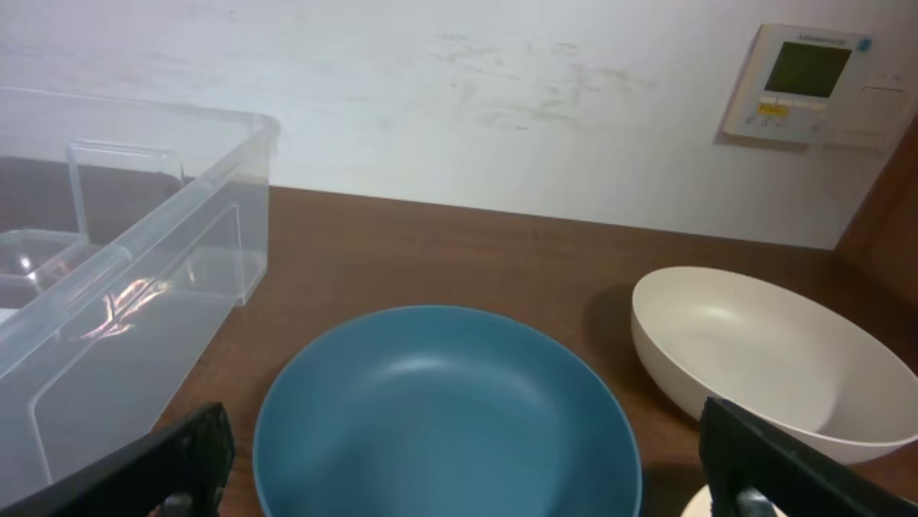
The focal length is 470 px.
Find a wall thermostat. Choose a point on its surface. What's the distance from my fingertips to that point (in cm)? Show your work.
Where the fingertips would meet: pixel (453, 428), depth ≈ 9.5 cm
Wall thermostat: pixel (808, 66), depth ≈ 52.4 cm
Ahead = object depth − fingertip depth = 52.4 − 9.5 = 42.9 cm
Right of the fingertips ≈ 40.2 cm
Down from the fingertips ≈ -25.1 cm
Straight-line distance = √(ahead² + right² + down²) = √(42.9² + 40.2² + (-25.1)²) = 63.9 cm
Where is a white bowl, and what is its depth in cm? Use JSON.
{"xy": [737, 342], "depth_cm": 42.3}
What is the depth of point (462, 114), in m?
0.57
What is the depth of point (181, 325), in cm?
28.9
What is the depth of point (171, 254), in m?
0.26
